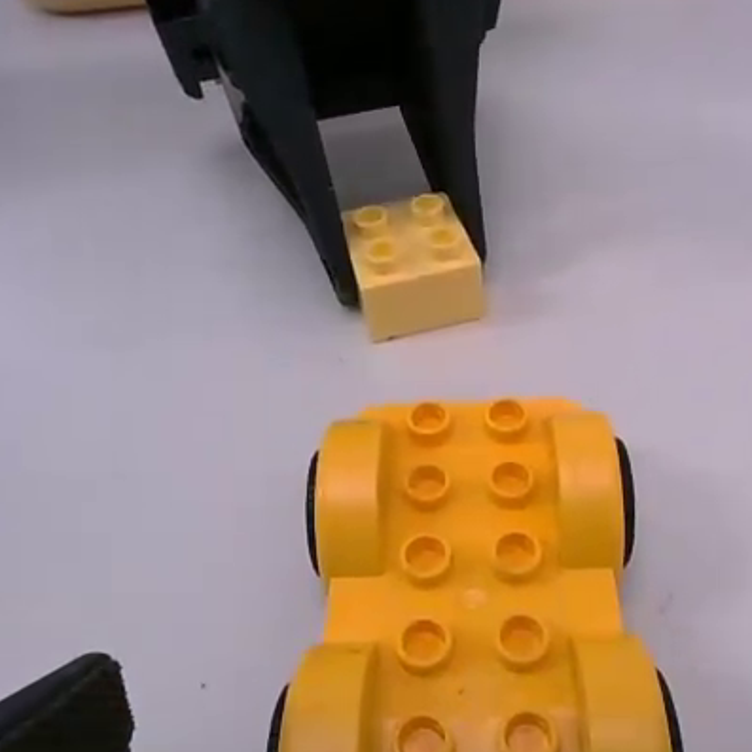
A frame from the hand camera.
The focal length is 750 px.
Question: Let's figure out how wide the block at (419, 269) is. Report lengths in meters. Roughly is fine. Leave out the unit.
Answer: 0.03

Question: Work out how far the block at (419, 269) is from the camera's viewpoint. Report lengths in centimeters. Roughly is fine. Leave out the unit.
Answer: 19

